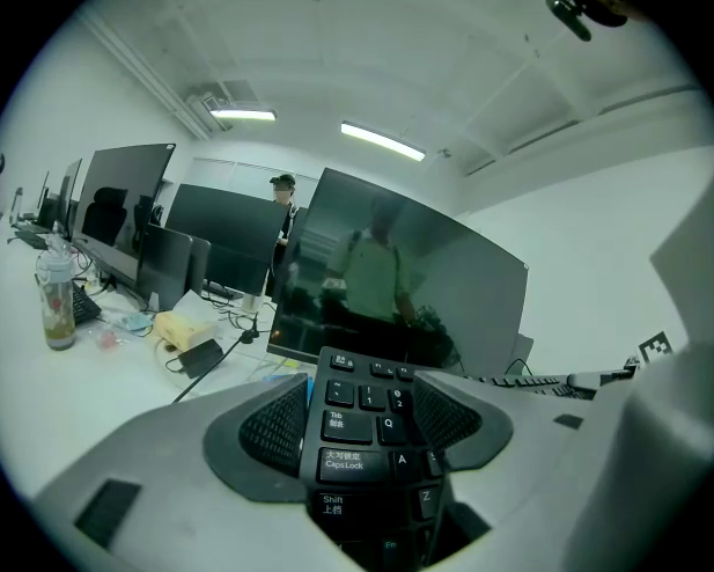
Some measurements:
Pick the farther one: the point at x=296, y=257 or the point at x=388, y=173. The point at x=388, y=173.
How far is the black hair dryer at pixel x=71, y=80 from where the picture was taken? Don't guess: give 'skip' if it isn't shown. skip
How far off is the point at x=235, y=341 from the point at x=317, y=336? 31.0 centimeters.
Where in the image can you see a keyboard? Don't guess: give 'skip' if it isn't shown. x=362, y=429
